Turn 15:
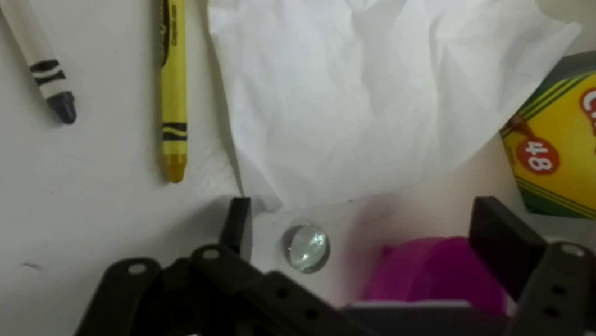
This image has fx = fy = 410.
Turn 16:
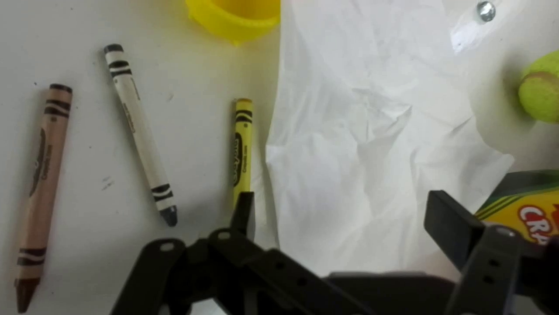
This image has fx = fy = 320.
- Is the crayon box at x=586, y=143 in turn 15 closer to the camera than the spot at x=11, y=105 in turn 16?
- no
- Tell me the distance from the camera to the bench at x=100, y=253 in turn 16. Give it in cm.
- 14.2 cm
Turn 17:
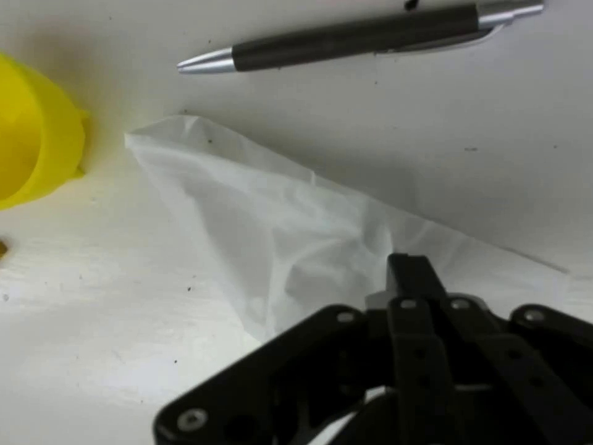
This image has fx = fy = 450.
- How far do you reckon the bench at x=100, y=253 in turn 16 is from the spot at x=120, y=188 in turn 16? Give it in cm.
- 3.0 cm
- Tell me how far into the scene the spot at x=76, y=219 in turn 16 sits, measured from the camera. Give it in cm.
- 14.0 cm
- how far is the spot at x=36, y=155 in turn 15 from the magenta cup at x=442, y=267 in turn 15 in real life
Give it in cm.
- 16.1 cm
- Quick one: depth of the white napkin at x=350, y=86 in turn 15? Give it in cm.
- 18.4 cm
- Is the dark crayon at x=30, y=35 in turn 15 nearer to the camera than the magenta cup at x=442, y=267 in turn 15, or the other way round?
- the dark crayon
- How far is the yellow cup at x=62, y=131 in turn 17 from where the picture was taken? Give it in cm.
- 18.3 cm
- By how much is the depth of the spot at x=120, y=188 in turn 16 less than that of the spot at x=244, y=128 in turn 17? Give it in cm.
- 4.0 cm
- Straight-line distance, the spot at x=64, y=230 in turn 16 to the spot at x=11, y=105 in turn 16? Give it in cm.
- 5.8 cm
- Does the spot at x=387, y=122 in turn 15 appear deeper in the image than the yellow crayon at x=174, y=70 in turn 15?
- yes
